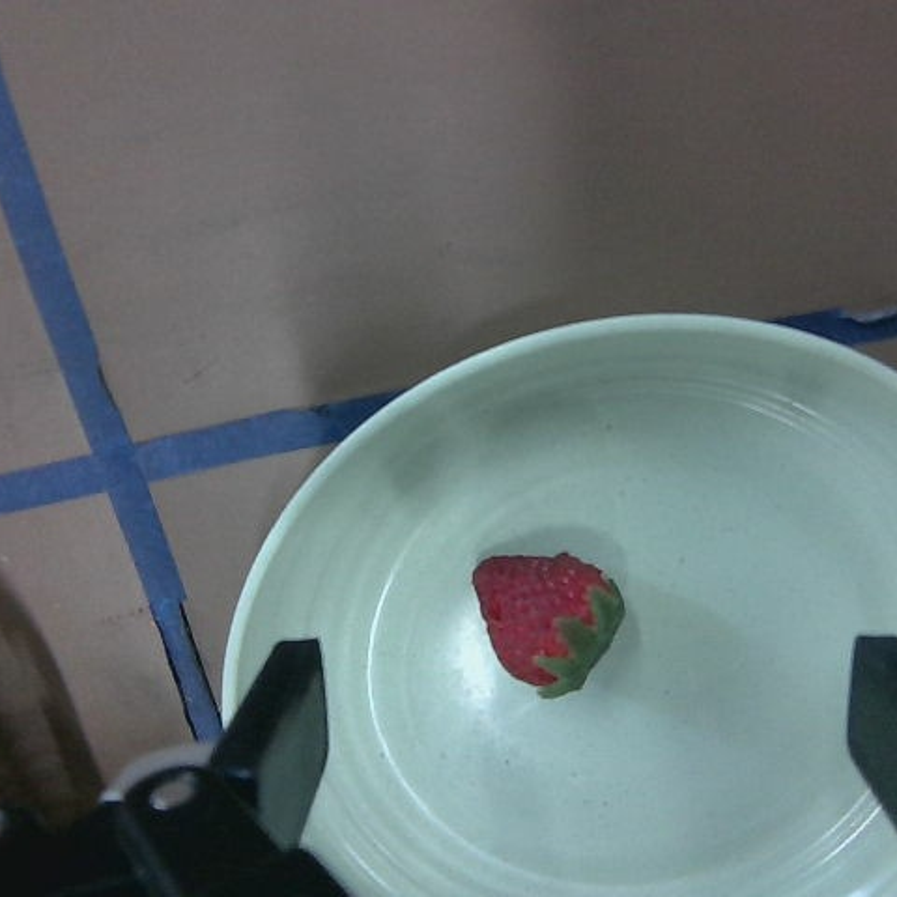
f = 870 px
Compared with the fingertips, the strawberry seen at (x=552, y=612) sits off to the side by 6mm to the left.
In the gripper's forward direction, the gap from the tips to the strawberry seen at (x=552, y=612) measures 31mm.
